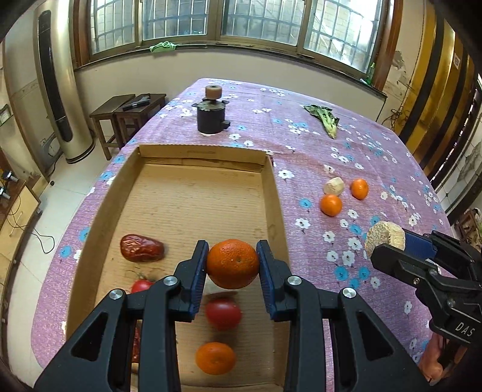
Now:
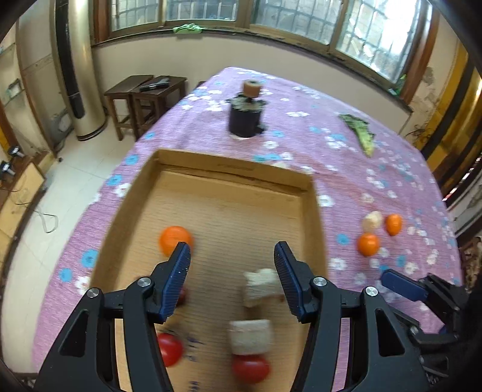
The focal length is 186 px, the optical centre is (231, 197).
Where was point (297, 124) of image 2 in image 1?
[260, 118]
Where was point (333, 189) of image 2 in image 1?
[294, 165]
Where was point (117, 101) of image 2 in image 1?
[102, 122]
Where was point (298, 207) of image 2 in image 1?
[258, 180]
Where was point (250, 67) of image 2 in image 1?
[222, 76]
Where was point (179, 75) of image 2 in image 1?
[158, 92]
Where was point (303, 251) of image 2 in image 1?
[264, 214]
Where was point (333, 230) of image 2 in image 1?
[295, 196]
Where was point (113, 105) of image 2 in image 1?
[99, 126]
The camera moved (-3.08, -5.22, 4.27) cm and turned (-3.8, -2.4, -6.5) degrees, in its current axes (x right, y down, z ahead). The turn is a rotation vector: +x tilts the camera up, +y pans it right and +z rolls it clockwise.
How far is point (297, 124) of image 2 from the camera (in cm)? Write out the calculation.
In image 1: (260, 118)
Lens distortion: too large to triangulate
Estimated depth ≈ 36.2 cm
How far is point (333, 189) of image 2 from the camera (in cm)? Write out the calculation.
In image 1: (294, 165)
Lens distortion: too large to triangulate
Estimated depth ≈ 26.5 cm
